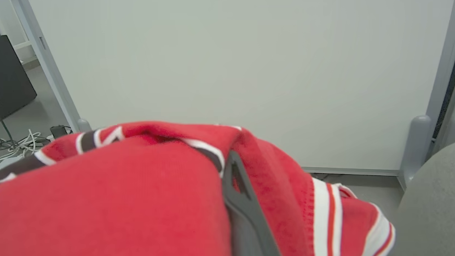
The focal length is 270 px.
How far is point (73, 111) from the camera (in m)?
0.87
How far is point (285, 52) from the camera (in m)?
0.60
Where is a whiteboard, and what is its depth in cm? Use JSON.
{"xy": [274, 41], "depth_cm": 59.4}
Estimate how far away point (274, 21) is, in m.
0.57
